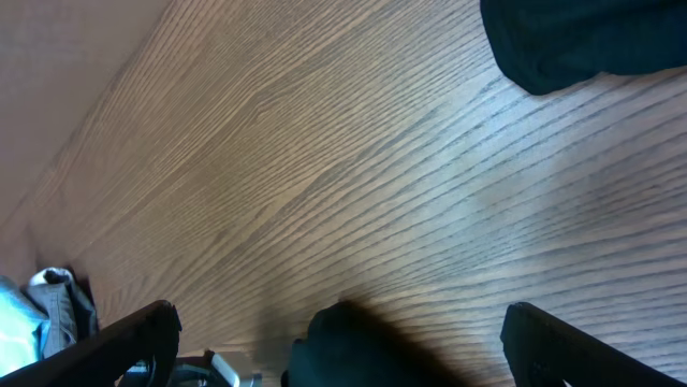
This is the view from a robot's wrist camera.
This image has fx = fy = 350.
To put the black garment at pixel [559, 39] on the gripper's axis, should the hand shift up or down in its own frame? Move the gripper up.
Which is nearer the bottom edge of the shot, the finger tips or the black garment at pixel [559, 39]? The finger tips are nearer the bottom of the shot than the black garment at pixel [559, 39].
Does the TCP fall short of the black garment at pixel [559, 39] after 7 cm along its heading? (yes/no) yes
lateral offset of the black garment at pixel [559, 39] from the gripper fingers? Roughly 12.0 cm to the right.
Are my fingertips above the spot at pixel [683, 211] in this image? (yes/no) No.
